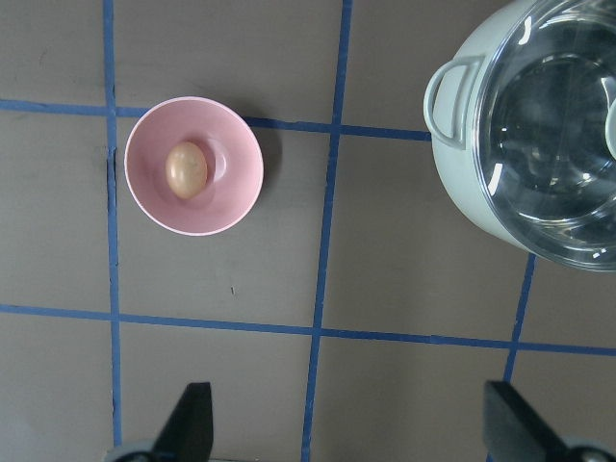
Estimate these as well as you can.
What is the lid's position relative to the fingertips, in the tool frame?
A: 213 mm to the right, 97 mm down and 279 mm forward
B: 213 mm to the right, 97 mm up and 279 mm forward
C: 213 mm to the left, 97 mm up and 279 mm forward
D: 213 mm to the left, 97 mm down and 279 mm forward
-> B
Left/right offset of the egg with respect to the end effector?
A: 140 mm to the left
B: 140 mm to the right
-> A
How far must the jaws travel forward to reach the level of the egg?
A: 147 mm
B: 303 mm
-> B
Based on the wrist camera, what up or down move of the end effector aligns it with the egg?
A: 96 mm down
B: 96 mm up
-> B
